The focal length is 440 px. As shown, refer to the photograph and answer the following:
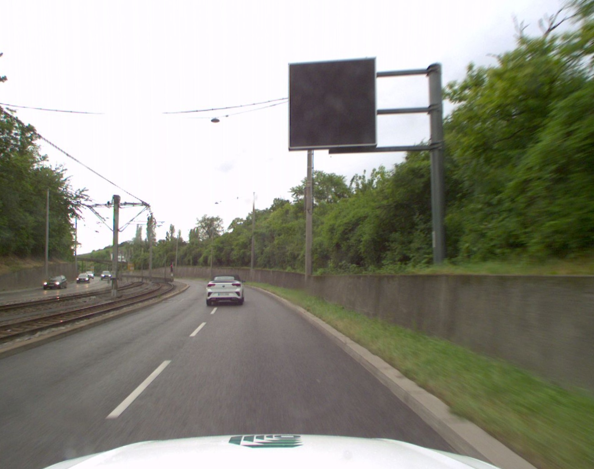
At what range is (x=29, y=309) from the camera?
17.6 meters

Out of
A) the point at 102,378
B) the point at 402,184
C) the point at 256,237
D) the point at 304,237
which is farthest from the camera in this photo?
the point at 256,237

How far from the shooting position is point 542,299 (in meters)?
5.29

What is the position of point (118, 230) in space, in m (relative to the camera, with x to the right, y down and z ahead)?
(-12.68, -0.27, 29.87)

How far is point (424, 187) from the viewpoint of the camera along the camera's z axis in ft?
52.7

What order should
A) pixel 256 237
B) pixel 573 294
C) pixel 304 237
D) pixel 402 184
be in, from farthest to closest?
pixel 256 237
pixel 304 237
pixel 402 184
pixel 573 294

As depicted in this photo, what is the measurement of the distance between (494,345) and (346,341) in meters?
3.07

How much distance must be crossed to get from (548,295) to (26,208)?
63403mm

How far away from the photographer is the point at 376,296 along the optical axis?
11.9m

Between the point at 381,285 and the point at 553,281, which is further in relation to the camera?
the point at 381,285

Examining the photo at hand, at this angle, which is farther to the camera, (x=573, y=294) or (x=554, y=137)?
(x=554, y=137)

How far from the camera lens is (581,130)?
23.9 ft

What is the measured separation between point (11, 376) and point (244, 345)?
420 centimetres

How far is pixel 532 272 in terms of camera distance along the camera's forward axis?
20.3 feet

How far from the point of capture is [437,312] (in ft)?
26.6

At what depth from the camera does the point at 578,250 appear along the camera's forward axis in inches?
304

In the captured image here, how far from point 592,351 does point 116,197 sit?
30226mm

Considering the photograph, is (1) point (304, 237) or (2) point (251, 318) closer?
(2) point (251, 318)

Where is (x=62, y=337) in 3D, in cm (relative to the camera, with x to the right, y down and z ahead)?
(-572, 247, 1001)

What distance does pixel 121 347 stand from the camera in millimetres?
8585

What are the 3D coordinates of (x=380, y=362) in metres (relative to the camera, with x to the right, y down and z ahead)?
(1.20, 1.89, 6.50)

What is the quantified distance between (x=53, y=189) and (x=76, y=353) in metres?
53.3

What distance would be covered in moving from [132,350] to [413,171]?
10483mm
